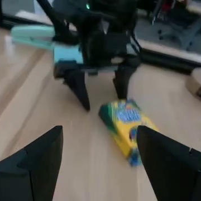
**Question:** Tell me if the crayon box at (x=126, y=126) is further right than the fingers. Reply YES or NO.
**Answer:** YES

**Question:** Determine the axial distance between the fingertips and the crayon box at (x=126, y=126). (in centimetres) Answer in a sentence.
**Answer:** Measured along the approach axis, the fingertips are short of the crayon box at (x=126, y=126) by 16.7 centimetres.

